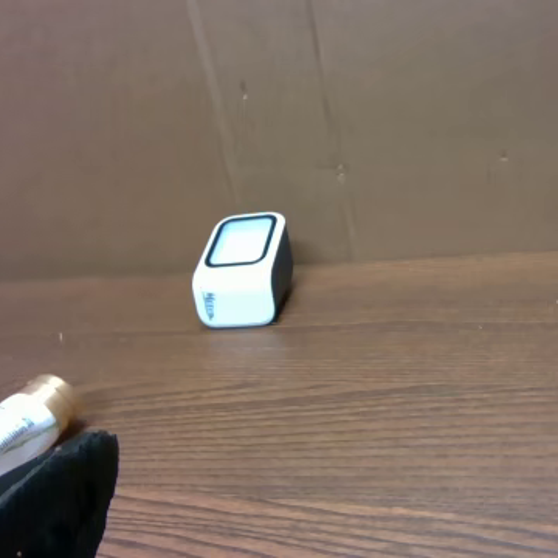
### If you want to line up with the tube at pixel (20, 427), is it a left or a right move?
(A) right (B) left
(B)

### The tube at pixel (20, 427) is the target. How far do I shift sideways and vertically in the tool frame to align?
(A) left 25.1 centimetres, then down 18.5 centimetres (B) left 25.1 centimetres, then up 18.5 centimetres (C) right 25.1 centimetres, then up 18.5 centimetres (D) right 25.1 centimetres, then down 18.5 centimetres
(A)

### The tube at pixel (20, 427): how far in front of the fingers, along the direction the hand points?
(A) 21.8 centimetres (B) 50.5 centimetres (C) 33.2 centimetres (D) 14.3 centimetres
(A)

